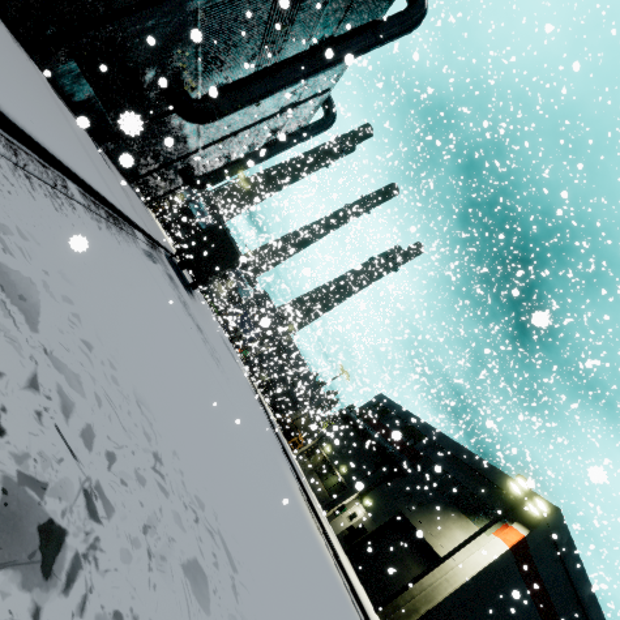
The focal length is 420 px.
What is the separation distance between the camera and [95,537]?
2.21m

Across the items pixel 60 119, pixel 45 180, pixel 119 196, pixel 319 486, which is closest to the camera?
pixel 45 180

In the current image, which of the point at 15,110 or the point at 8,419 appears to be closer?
the point at 8,419

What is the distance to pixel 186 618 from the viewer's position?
2.60 meters

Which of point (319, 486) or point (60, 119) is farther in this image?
point (319, 486)

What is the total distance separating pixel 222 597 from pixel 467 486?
1047 inches

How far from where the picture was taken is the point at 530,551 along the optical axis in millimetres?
21113

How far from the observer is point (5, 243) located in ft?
11.2

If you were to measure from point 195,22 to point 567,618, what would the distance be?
33238 millimetres

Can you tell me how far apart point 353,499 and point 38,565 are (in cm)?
3161

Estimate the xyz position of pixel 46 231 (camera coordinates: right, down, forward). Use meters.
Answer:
(-2.84, -0.83, 4.65)

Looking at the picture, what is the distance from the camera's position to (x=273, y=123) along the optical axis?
3183cm

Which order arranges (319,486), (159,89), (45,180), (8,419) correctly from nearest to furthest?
(8,419), (45,180), (159,89), (319,486)

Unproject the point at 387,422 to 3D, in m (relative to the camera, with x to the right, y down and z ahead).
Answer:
(7.14, 10.47, 37.82)

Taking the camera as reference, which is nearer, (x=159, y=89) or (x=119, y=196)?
(x=119, y=196)

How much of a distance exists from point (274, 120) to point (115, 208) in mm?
23297

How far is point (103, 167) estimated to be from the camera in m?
14.3

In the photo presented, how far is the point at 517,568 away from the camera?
21.0 metres

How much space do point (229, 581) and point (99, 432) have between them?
6.23 feet

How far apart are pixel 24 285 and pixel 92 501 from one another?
5.98 ft

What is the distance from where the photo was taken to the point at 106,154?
20979 mm

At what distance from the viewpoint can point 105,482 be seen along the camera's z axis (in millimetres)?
2667

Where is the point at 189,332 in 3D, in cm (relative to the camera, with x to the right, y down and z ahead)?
(-388, 77, 1367)
